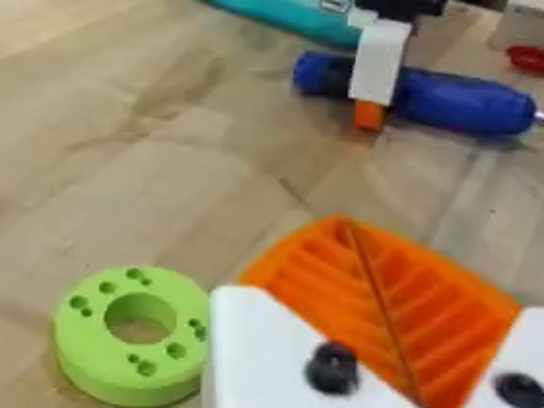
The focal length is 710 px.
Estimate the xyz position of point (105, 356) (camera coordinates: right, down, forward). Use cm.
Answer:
(-8.0, 7.3, 33.3)

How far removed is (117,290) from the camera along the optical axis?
1.212 ft

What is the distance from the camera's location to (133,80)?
23.57 inches

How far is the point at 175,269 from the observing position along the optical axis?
0.419 metres

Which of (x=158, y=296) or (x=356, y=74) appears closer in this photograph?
(x=158, y=296)

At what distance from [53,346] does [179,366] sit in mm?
71

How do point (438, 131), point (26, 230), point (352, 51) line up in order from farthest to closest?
1. point (352, 51)
2. point (438, 131)
3. point (26, 230)

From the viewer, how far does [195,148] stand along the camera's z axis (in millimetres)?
529

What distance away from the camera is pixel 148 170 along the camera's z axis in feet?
1.636

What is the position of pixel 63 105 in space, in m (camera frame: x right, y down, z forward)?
(-0.167, -0.079, 0.549)

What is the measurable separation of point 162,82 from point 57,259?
0.243m

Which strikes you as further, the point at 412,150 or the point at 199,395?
the point at 412,150

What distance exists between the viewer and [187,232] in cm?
45.0

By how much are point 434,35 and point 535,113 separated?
0.183 metres

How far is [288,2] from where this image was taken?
0.729m

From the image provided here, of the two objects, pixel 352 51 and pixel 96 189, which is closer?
pixel 96 189

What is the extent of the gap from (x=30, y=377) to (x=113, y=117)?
0.853ft

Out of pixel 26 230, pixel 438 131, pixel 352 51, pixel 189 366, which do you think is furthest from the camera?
pixel 352 51

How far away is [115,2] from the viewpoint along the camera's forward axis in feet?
2.391

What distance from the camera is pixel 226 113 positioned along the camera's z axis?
579 millimetres

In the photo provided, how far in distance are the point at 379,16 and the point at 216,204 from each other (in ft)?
0.659

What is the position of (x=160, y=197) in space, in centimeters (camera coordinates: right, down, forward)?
(-7.6, -0.5, 47.3)

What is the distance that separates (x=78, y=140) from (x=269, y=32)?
282 mm
